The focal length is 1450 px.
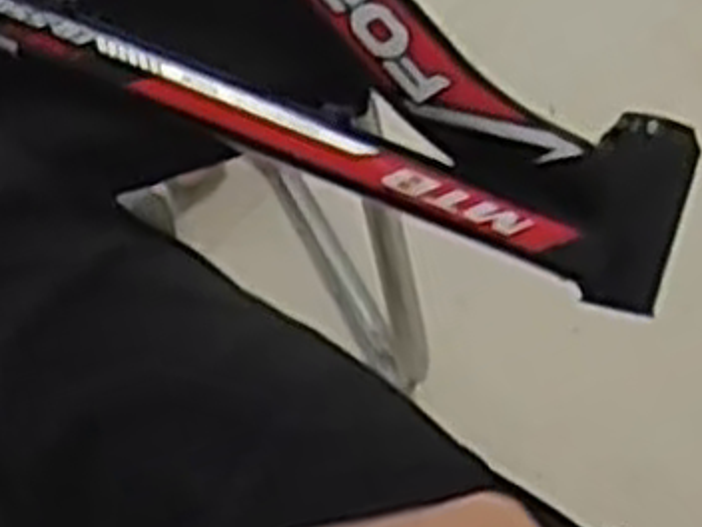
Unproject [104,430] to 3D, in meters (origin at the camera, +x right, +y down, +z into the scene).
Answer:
(-0.085, 0.058, 0.507)

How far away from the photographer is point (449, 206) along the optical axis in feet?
2.921

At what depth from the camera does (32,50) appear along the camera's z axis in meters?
0.903

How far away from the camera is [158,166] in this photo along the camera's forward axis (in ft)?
3.044

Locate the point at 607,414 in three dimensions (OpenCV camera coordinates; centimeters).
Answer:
(23.0, 13.5, 127.7)

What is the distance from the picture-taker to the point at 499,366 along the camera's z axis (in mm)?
1278

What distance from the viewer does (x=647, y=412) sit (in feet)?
4.176

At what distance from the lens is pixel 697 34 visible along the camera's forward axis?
160.8 cm

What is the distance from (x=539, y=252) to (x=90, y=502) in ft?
1.447

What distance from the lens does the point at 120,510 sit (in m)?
0.508

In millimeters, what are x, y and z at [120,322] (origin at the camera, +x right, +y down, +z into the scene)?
(-81, 21, 518)

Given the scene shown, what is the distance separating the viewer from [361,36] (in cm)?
88.8

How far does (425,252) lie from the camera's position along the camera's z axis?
1.268m
